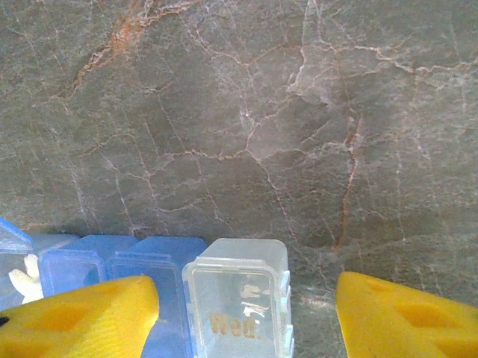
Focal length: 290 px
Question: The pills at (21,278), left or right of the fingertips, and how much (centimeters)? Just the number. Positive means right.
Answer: -8.5

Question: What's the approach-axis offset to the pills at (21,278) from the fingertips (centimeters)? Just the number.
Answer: 1.4

